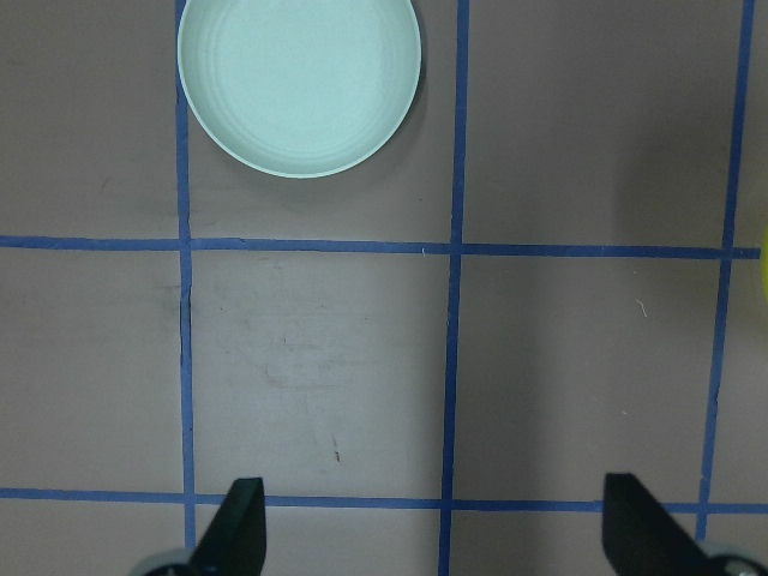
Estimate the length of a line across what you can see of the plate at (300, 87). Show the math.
Real span ≈ 19.1 cm
Edges: (184, 88), (415, 88)
Apparent span = 415 − 184 = 231 px
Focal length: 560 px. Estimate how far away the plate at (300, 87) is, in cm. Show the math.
Distance = focal length × real span ÷ apparent span = 560 × 19.1 ÷ 231 = 46.3 cm
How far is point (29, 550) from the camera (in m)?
0.528
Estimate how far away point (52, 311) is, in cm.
50.3
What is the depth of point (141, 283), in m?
0.500
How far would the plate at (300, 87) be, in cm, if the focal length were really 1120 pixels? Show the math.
Distance = focal length × real span ÷ apparent span = 1120 × 19.1 ÷ 231 = 92.6 cm
